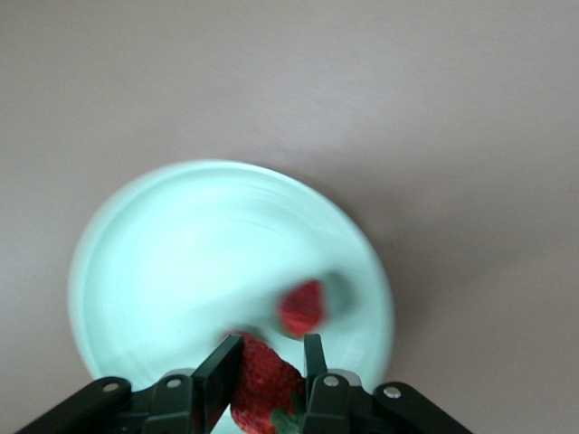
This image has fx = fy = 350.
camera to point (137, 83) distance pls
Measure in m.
0.219m
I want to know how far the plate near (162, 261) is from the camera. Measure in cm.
23.0cm
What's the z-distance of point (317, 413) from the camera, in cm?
9.3cm
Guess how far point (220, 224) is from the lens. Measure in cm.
22.3cm
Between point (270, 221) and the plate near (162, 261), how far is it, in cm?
7.7cm
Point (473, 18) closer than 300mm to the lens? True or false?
true
